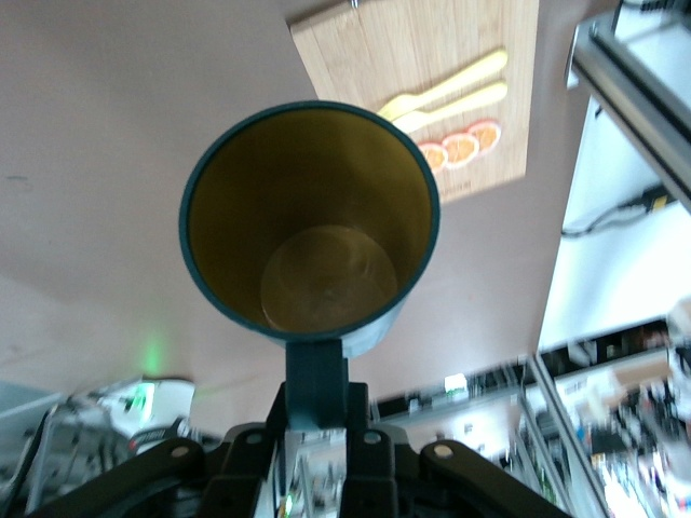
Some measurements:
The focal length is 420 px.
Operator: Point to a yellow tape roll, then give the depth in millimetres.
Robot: I can't spot any yellow tape roll.
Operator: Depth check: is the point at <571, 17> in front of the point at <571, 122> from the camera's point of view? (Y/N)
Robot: Y
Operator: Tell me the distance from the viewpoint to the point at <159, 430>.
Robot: 966 millimeters
